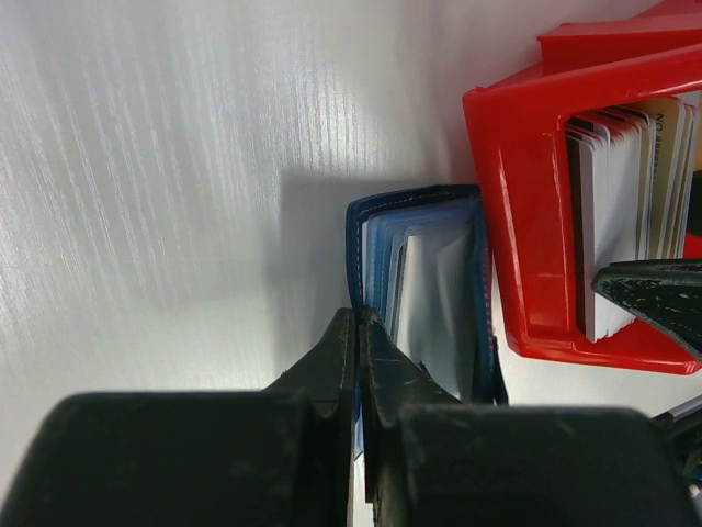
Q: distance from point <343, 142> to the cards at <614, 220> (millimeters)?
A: roughly 93mm
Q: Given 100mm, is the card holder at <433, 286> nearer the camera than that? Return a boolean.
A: false
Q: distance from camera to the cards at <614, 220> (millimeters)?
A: Roughly 138mm from the viewpoint.
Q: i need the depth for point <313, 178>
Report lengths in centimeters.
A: Roughly 14.9cm.
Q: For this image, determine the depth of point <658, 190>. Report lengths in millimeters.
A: Roughly 141mm.
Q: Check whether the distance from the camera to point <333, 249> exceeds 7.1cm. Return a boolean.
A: true
